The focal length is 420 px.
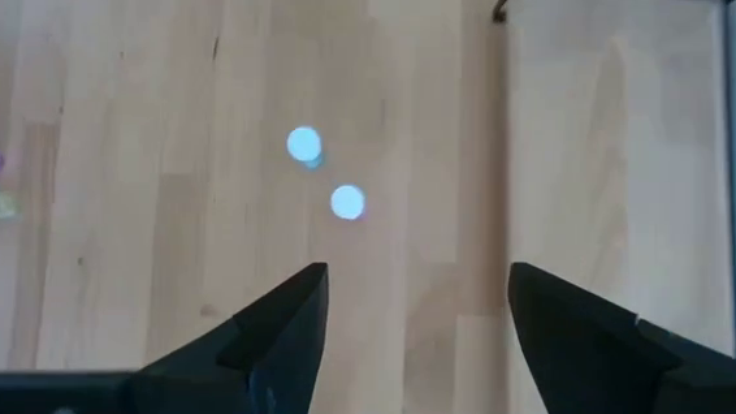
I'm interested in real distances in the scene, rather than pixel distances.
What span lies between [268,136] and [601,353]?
372 mm

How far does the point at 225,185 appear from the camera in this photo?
396 millimetres

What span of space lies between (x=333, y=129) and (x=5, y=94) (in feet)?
1.021

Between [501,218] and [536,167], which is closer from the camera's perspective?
[536,167]

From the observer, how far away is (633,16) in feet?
1.221

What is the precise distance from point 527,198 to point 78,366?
426mm

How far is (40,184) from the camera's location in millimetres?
393

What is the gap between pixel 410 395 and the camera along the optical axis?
38.5 cm

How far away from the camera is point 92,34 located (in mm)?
405

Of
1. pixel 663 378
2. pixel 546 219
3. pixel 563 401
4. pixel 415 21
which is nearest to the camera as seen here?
pixel 663 378

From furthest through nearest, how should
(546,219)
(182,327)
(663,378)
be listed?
(182,327) > (546,219) > (663,378)

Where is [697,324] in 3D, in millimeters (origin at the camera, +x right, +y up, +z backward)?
(281, -100, -347)

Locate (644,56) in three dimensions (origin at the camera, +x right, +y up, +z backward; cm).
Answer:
(24.9, 13.5, -36.8)

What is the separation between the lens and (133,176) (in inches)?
15.56

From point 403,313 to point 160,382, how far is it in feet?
1.202

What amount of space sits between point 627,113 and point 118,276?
0.482 metres

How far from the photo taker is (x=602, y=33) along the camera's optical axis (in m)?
0.370

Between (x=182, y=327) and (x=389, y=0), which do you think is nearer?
(x=182, y=327)

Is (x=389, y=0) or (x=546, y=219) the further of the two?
(x=389, y=0)

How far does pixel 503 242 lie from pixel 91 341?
1.284 feet

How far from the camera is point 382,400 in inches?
15.11

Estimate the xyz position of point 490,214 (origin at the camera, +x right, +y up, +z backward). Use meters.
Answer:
(0.118, -0.007, -0.400)

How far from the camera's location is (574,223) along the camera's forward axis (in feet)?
1.159
